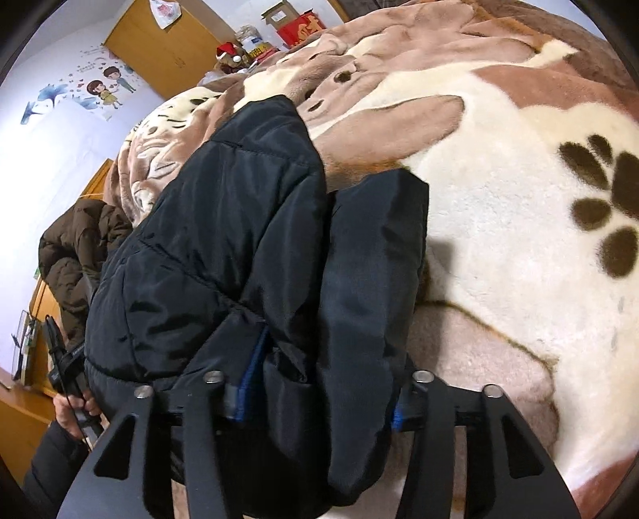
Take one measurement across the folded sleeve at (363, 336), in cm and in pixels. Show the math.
Real size ≈ 3.5 cm
Opposite edges: (318, 330), (406, 342)
Apparent size = √((406 − 318)² + (342 − 330)²) = 89 px
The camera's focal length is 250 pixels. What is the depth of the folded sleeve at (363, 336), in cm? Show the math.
Distance = focal length × real size ÷ apparent size = 250 × 3.5 ÷ 89 = 9.8 cm
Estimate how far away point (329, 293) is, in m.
0.098
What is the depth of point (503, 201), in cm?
12.2
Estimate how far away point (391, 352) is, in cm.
8.2
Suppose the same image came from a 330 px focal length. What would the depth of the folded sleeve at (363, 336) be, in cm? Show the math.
Distance = focal length × real size ÷ apparent size = 330 × 3.5 ÷ 89 = 13.0 cm
